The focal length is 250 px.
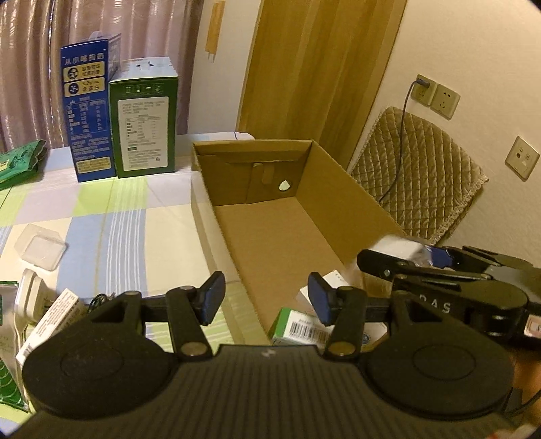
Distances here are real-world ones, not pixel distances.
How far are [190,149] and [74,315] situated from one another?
450 mm

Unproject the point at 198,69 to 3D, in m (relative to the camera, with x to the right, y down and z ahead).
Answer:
(-0.337, -0.709, 1.036)

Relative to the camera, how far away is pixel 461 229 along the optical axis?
1.937ft

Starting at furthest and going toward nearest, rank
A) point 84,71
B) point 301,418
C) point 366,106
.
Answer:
1. point 366,106
2. point 84,71
3. point 301,418

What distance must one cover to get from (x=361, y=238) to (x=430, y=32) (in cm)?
73.9

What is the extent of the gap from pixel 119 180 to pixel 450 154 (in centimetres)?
80.7

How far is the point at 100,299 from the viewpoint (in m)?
0.259

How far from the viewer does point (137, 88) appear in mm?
343

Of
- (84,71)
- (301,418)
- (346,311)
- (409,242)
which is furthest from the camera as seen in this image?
(84,71)

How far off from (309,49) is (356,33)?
0.183 m

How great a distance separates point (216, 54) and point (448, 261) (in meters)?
0.936

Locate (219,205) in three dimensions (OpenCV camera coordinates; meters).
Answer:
(-0.087, -0.018, 0.439)

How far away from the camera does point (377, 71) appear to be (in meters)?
0.713

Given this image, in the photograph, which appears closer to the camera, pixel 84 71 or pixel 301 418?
pixel 301 418

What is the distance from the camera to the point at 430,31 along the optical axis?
50.9 cm

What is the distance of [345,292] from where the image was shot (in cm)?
10.2

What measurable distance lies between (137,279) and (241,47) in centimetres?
62.6

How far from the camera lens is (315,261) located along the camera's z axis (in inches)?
15.58

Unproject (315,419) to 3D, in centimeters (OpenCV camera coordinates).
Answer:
(0.9, 4.1, 3.7)

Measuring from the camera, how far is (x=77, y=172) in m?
0.391

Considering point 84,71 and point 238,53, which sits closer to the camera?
point 84,71

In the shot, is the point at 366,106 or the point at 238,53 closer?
the point at 238,53

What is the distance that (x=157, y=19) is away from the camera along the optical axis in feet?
2.872
